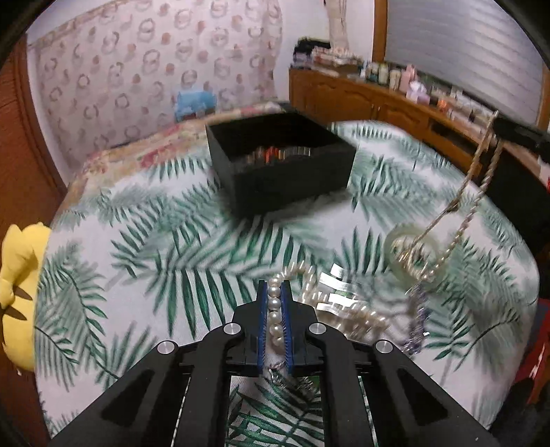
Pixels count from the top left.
Please estimate how far the palm-leaf worktop at pixel column 142, row 220 lies from the spot at pixel column 458, row 219. [centimeters]
=> 38.9 cm.
Which is further off, the spot at pixel column 330, row 228 or the spot at pixel column 315, row 66?
=> The spot at pixel column 315, row 66.
I'd like the distance from the camera to the palm-leaf worktop at pixel column 142, row 220. [centimeters]
=> 20.4 cm.
How far away does the spot at pixel column 190, row 294 sit from the point where this was shot (centimeters)?
=> 14.9 cm.
From the camera's point of view, which is nearer: the spot at pixel column 241, row 318 or the spot at pixel column 214, row 68?
=> The spot at pixel column 241, row 318.
What's the range from the camera to the spot at pixel column 129, row 243 (centimeters)?
=> 18.1 cm.
Range to the spot at pixel column 458, row 219 (centimeters)?
=> 20.7 cm.
